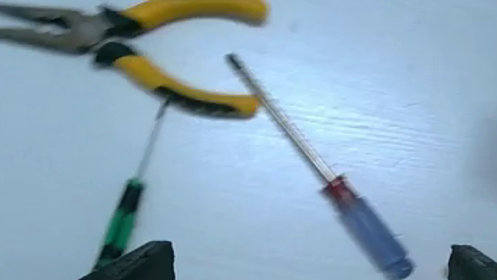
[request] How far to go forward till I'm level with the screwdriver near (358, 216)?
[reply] ~11.7 centimeters
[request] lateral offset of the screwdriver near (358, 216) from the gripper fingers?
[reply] right: 2.3 centimeters
